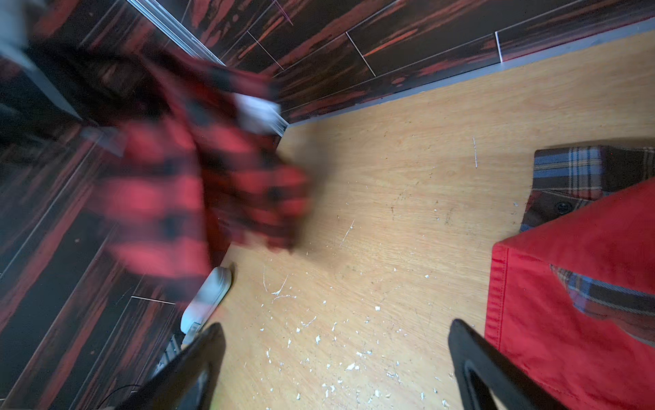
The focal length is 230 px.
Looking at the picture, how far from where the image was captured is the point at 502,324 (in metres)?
0.235

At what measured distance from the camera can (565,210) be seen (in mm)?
236

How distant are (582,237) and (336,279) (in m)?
0.303

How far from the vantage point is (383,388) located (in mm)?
279

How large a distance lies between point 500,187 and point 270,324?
1.456 feet

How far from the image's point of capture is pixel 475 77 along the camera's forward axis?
1.286ft

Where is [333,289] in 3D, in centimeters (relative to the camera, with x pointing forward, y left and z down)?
(39.0, -0.2, 14.0)

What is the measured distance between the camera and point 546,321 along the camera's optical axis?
0.216 m

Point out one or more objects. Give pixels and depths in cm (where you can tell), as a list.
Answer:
- white label (257,111)
- plain red garment (536,308): 22.4 cm
- muted plaid shirt (581,170): 23.8 cm

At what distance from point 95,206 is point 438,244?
777 mm

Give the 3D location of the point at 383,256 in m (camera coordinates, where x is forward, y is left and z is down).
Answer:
(0.356, -0.079, 0.080)

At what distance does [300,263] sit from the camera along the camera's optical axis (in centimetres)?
47.1

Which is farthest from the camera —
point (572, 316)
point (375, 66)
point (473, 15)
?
point (375, 66)

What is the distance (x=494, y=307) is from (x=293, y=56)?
0.585 m

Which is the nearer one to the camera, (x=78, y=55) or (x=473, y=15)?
(x=78, y=55)

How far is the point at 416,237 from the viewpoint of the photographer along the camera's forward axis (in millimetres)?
335

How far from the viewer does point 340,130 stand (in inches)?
23.13

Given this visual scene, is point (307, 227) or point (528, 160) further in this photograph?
point (307, 227)
